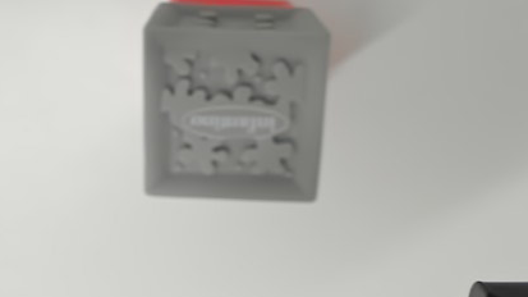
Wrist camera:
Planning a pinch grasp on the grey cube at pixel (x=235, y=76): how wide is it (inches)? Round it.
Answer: 2 inches.
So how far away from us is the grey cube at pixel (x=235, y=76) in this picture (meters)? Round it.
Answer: 0.20 meters.
